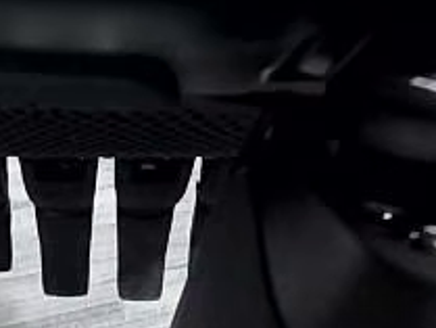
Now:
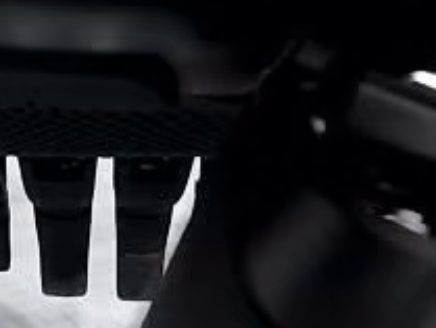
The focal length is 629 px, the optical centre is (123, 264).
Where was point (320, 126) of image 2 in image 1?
on the gripper
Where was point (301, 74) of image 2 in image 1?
on the gripper
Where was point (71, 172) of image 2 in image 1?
on the gripper
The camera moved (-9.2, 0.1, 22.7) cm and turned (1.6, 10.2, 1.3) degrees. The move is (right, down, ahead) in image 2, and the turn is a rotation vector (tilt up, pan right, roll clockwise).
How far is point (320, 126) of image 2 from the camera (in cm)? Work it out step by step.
Same point in image 1: it moves with the camera, so can't triangulate
Estimated depth ≈ 5.8 cm
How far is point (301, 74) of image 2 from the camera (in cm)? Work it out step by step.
Same point in image 1: it moves with the camera, so can't triangulate
Estimated depth ≈ 6.1 cm
